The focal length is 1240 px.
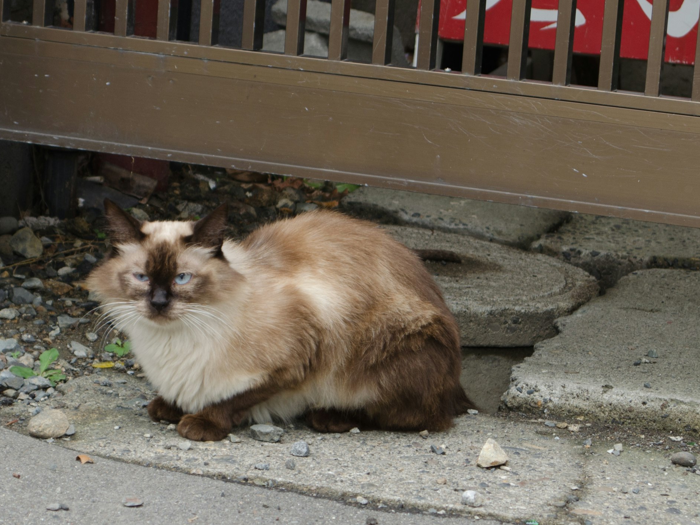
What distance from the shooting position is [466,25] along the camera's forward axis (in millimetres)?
3676

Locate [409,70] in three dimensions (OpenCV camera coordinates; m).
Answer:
(0.17, -0.56, 3.70)

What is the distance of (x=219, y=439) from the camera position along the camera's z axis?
3.38 metres

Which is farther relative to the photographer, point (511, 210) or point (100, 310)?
point (511, 210)

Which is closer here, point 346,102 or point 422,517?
point 422,517

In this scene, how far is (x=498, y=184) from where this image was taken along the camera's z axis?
3.67 meters

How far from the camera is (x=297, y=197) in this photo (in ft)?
19.1

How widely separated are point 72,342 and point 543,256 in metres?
2.07

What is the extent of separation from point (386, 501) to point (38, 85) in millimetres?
1773

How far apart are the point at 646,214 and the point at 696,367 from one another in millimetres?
706

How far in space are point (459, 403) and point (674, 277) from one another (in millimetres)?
1591

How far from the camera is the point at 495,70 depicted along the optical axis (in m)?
6.40

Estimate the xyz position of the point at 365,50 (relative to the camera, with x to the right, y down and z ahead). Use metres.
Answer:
(0.08, -1.07, 6.35)

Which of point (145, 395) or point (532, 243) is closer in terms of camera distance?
point (145, 395)

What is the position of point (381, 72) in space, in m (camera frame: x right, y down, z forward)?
(0.09, -0.56, 3.70)

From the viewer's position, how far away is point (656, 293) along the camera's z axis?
4.87 m

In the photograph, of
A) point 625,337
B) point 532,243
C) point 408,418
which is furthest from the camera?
point 532,243

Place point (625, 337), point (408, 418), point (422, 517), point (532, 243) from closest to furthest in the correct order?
point (422, 517), point (408, 418), point (625, 337), point (532, 243)

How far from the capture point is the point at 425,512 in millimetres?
2978

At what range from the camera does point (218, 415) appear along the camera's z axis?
341cm

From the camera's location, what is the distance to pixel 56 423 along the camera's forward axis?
3309 mm

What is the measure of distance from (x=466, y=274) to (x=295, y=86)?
142 centimetres

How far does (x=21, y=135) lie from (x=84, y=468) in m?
1.31
